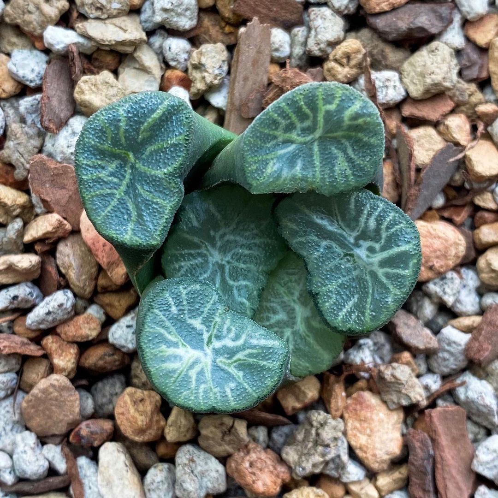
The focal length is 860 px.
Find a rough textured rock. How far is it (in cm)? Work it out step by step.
Pixel: (373, 429)
Edge pixels: (358, 391), (386, 467)
Size in the image = √((386 - 358)² + (467 - 391)²) = 81 px
Actual size ≈ 1.2 cm
Depth = focal length × actual size / size in the image = 860 × 1.2 / 81 = 12.7 cm
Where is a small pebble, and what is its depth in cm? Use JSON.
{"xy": [51, 311], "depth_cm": 12.5}
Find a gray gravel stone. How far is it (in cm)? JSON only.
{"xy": [66, 39], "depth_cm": 12.9}
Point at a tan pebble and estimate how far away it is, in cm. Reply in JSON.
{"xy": [299, 394], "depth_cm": 12.6}
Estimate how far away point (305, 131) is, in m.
0.103
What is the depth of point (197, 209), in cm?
11.4
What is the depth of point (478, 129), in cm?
13.3
